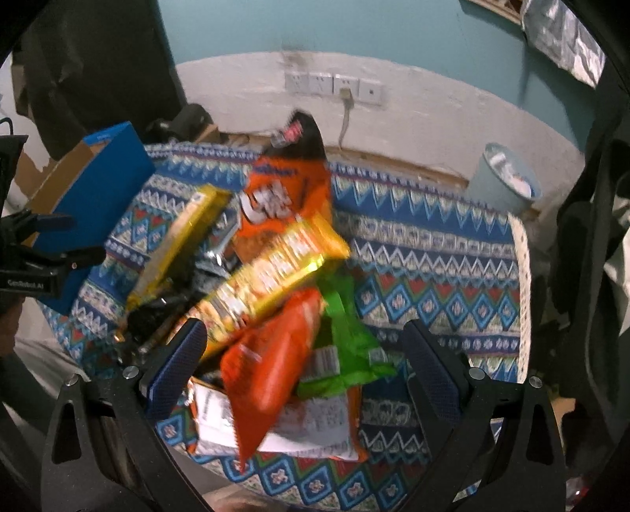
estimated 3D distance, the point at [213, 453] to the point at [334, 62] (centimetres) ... 90
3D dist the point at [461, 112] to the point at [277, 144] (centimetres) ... 75
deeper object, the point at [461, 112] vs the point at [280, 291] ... point at [461, 112]
